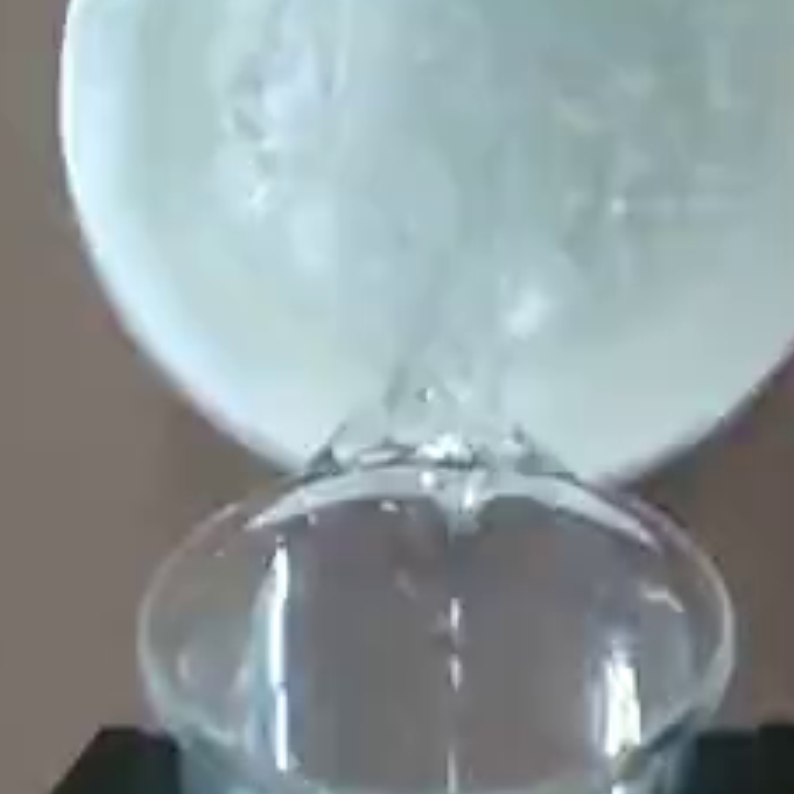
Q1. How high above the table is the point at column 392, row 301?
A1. 2.9 cm.

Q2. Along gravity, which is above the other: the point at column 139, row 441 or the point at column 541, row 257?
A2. The point at column 541, row 257.

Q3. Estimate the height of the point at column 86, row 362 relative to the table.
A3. 0.0 cm.

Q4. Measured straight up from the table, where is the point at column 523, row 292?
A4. 3.0 cm.

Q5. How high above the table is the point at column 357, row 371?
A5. 3.2 cm.

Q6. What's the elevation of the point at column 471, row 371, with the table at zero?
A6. 3.2 cm.

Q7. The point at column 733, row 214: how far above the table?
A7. 3.6 cm.

